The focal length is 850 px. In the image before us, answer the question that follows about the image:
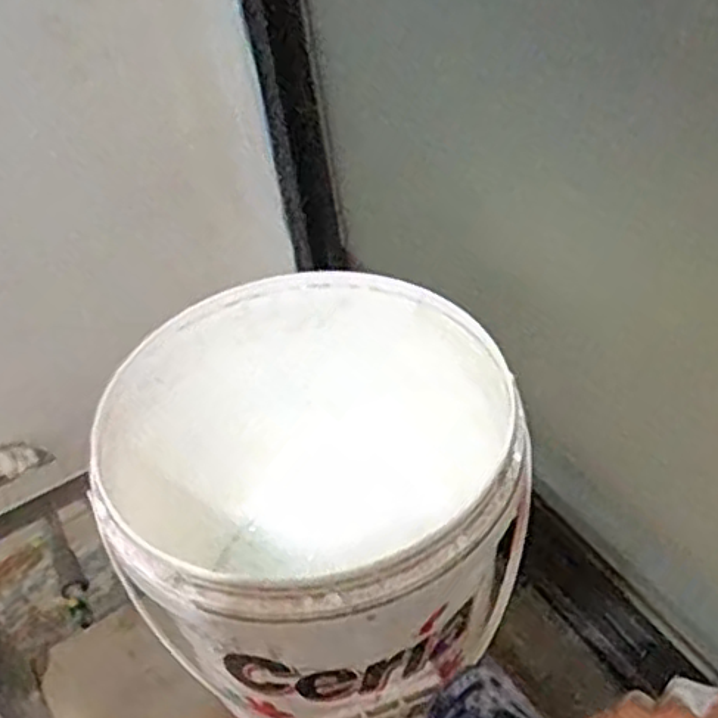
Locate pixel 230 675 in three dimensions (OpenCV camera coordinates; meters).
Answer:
(-0.095, 0.234, 0.625)

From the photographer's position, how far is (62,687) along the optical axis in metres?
0.781

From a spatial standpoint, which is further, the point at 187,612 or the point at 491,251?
the point at 491,251

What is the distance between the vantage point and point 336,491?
89.0 cm

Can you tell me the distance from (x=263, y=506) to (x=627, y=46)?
0.599 meters

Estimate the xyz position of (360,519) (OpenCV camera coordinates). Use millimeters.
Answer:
(2, 173, 916)

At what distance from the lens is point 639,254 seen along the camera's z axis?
0.959 metres

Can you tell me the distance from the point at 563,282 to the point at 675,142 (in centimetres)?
19.0

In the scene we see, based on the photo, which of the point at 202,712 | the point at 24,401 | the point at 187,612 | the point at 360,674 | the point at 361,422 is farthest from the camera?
the point at 24,401

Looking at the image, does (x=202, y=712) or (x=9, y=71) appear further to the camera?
(x=9, y=71)

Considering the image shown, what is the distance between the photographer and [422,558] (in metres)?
0.521

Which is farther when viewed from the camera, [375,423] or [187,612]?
[375,423]

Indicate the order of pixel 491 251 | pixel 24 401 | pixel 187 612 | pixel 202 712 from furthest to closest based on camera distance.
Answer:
pixel 24 401
pixel 491 251
pixel 202 712
pixel 187 612

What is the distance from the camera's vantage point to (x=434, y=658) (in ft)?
2.067

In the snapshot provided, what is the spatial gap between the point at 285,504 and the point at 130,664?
211mm

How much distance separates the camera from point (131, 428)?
0.722 m

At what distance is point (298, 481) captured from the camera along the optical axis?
34.08 inches

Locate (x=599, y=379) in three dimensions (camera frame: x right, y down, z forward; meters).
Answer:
(0.284, 0.025, 1.013)

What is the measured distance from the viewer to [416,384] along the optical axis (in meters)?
0.840

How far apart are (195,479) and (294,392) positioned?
12.7 cm

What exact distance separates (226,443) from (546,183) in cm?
45.5

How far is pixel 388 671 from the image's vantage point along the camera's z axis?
1.997ft

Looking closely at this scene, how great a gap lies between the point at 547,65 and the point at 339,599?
0.623 meters
